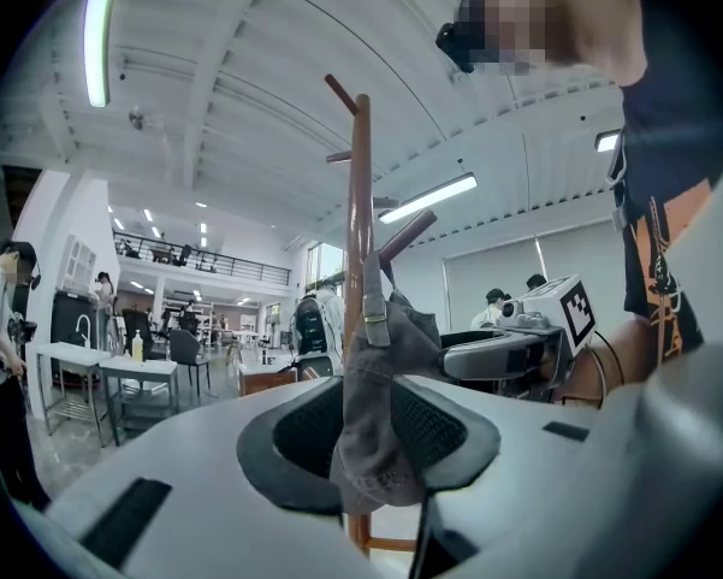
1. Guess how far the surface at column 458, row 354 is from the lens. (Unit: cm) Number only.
14
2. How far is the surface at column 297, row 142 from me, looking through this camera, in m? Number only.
1.43
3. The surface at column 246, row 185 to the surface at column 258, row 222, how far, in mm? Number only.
516
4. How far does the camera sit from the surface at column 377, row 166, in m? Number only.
1.79
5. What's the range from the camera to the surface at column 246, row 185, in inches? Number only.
75
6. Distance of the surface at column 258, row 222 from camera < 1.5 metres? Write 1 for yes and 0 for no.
0
